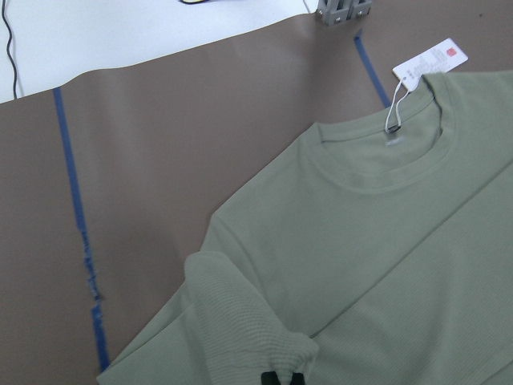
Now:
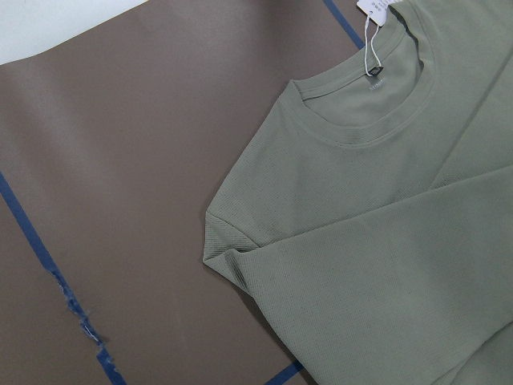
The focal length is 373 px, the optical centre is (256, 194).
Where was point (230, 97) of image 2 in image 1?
[259, 127]
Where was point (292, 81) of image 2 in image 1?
[316, 123]
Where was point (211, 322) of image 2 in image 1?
[190, 307]
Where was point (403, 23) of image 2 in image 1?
[432, 92]
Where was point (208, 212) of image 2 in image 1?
[214, 216]
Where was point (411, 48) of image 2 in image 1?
[434, 115]
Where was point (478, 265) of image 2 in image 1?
[452, 329]
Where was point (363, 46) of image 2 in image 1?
[389, 105]
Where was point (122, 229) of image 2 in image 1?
[143, 212]
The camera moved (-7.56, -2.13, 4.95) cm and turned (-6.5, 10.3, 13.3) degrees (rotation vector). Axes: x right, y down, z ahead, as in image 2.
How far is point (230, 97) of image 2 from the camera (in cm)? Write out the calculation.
In image 1: (259, 127)
Lens distortion: small
Without the rotation = (259, 127) rotated by (6.5, -10.3, -13.3) degrees = (170, 90)
Parallax in x = 170 − 230 = -60 px
Pixels from centre = 170 − 256 = -86 px
Depth = (focal length × move right − pixels from centre × move ahead) ÷ parallax = (373 × (-7.56) − (-86) × 4.95) ÷ (-60) = (-2819.88 − (-425.7)) ÷ (-60) = -2394.18 ÷ (-60) = 39.9 cm
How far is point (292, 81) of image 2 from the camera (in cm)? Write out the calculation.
In image 1: (316, 123)
Lens distortion: small
Without the rotation = (316, 123) rotated by (6.5, -10.3, -13.3) degrees = (226, 75)
Parallax in x = 226 − 292 = -66 px
Pixels from centre = 226 − 256 = -30 px
Depth = (focal length × move right − pixels from centre × move ahead) ÷ parallax = (373 × (-7.56) − (-30) × 4.95) ÷ (-66) = (-2819.88 − (-148.5)) ÷ (-66) = -2671.38 ÷ (-66) = 40.5 cm
